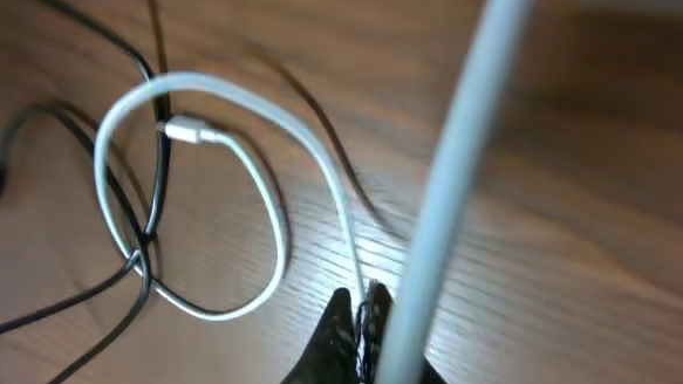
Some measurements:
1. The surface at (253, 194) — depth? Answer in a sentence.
Along the camera's viewing axis, the surface at (253, 194) is 17.0 cm out.
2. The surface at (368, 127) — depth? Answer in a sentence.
Along the camera's viewing axis, the surface at (368, 127) is 14.4 cm out.
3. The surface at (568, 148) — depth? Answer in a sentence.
Along the camera's viewing axis, the surface at (568, 148) is 12.1 cm out.
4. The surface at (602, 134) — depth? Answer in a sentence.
Along the camera's viewing axis, the surface at (602, 134) is 11.6 cm out.
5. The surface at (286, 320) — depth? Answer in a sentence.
Along the camera's viewing axis, the surface at (286, 320) is 17.8 cm out.
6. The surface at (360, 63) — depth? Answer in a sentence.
Along the camera's viewing axis, the surface at (360, 63) is 14.0 cm out.
